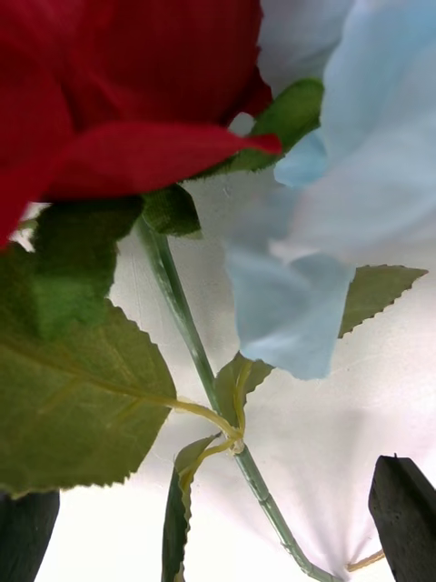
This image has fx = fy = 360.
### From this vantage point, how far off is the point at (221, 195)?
Maybe 10.0 centimetres.

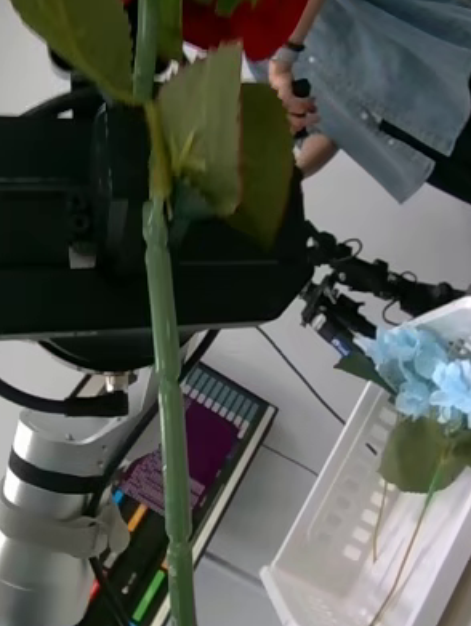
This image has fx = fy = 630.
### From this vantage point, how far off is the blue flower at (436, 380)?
Maybe 65.2 centimetres.

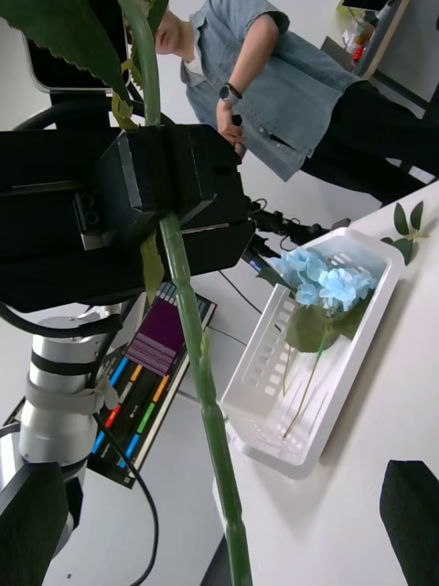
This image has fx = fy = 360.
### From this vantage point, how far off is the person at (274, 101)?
Maybe 126.6 centimetres.

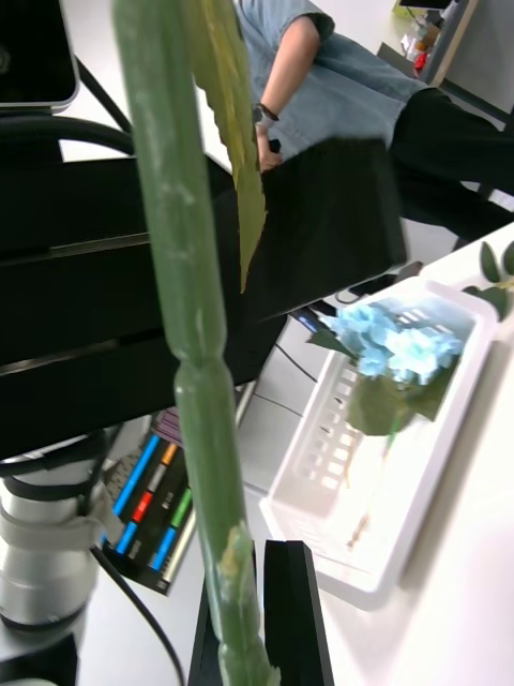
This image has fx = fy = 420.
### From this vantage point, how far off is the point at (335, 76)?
Maybe 117.1 centimetres.

